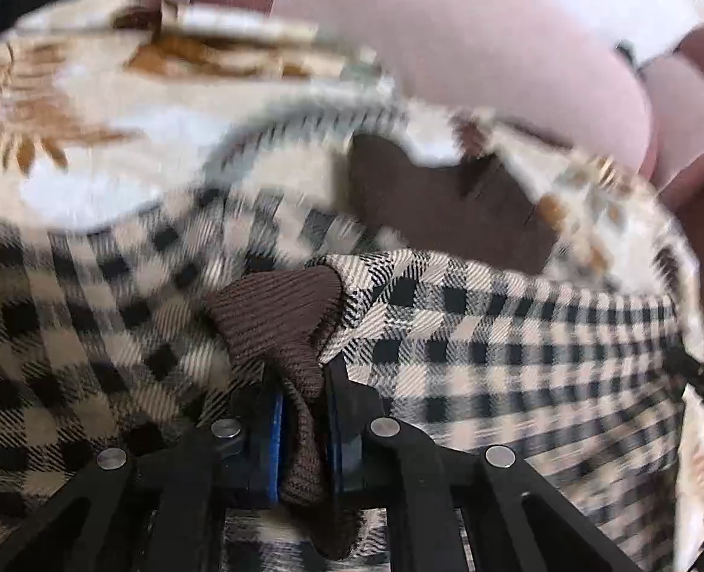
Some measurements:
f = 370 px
In camera coordinates, pixel (57, 482) has a depth of 84 mm.
In camera coordinates, pixel (49, 480) has a depth of 83 mm.
In camera coordinates, pixel (413, 69) has a depth of 362 mm.
In camera coordinates, pixel (503, 196) has a depth of 263 mm.
In camera coordinates, pixel (0, 135) has a depth of 130 mm.
In camera coordinates, pixel (311, 91) has a depth of 286 mm.
The camera is separated from pixel (439, 23) by 327 mm.
